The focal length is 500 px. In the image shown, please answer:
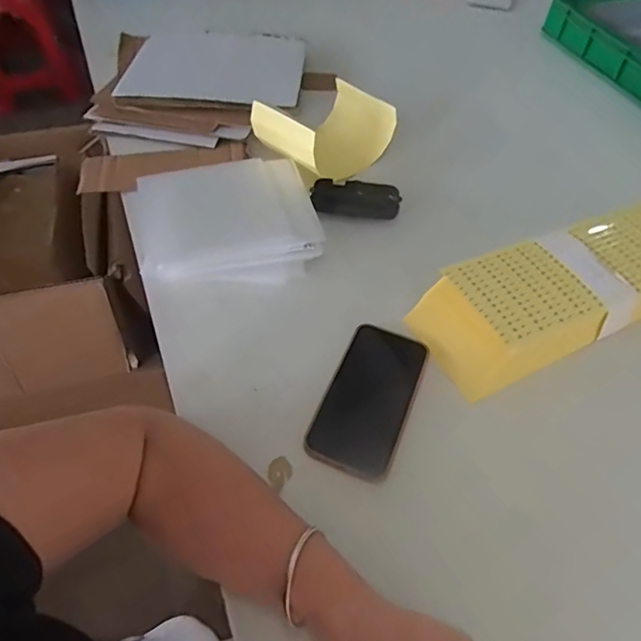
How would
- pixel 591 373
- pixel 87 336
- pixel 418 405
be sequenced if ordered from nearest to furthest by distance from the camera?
1. pixel 418 405
2. pixel 591 373
3. pixel 87 336

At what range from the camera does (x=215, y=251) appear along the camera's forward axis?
0.541 meters

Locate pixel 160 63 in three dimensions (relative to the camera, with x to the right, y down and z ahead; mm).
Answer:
(-256, -412, 782)

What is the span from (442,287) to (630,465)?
362 millimetres

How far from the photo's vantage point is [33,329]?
2.379 ft

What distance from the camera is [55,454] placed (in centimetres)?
30.5

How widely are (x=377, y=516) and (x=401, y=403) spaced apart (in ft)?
0.326

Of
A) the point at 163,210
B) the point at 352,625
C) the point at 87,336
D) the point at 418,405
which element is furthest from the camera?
the point at 87,336

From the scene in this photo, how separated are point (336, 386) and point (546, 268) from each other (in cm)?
25.4

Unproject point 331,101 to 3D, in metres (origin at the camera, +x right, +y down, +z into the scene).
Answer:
(0.017, -0.342, 0.765)

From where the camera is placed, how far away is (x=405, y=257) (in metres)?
0.588

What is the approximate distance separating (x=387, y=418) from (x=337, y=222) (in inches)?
10.13

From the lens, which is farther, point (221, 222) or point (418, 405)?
point (221, 222)

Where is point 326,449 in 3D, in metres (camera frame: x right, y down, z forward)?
(0.005, 0.112, 0.432)

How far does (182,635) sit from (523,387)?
1.718 feet

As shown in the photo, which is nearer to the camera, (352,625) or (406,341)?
(352,625)

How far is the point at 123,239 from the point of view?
2.299ft

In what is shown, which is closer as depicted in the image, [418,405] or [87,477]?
[87,477]

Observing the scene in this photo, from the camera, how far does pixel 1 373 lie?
761 mm

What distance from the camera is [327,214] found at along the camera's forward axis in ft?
1.982

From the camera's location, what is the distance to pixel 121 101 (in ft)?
2.258

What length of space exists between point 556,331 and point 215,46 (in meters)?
0.715

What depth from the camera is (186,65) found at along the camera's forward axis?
82.0 cm
